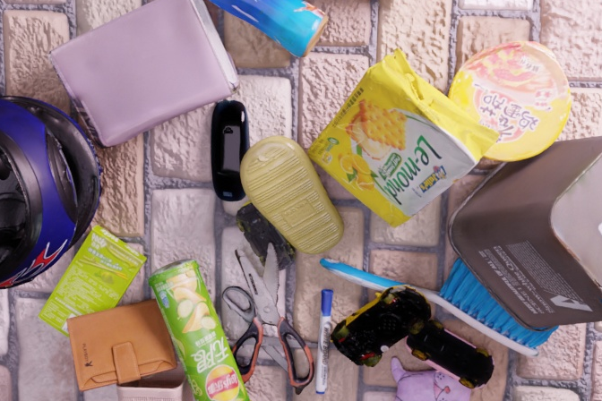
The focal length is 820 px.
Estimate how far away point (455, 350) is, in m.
1.070
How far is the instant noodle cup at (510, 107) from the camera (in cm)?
99.4
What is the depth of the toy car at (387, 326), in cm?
107.7
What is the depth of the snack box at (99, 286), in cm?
113.8
